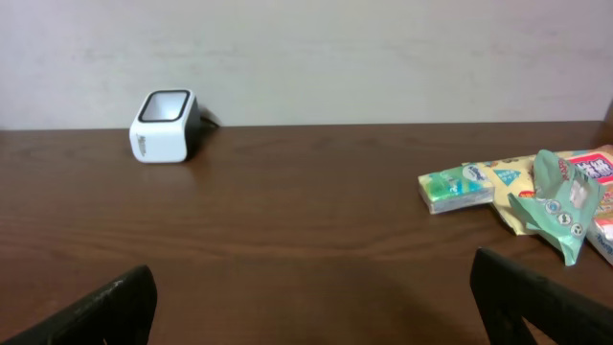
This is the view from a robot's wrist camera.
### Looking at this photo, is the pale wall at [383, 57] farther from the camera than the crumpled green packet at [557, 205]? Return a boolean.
True

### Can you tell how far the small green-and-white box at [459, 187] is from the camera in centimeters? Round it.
Its depth is about 36 cm.

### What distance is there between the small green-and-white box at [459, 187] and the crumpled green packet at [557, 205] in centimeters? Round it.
Straight line: 9 cm.

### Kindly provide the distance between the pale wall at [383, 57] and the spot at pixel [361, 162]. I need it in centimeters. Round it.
Just about 20 cm.

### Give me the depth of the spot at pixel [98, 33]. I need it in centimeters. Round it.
Around 54 cm.

